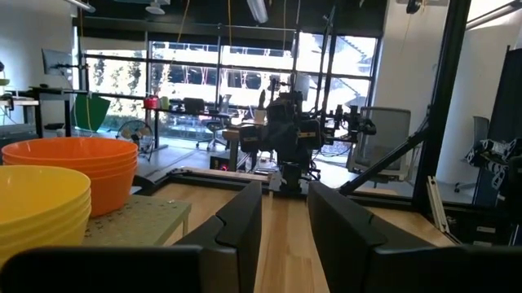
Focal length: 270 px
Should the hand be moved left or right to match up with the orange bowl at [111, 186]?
Left
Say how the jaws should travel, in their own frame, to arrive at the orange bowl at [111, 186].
Left 16.1 centimeters / down 6.9 centimeters / forward 13.5 centimeters
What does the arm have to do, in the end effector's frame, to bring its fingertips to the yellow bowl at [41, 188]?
Left 18.4 centimeters / down 4.3 centimeters / forward 8.4 centimeters
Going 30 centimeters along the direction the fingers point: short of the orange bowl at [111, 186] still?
No
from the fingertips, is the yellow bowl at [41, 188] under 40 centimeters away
Yes
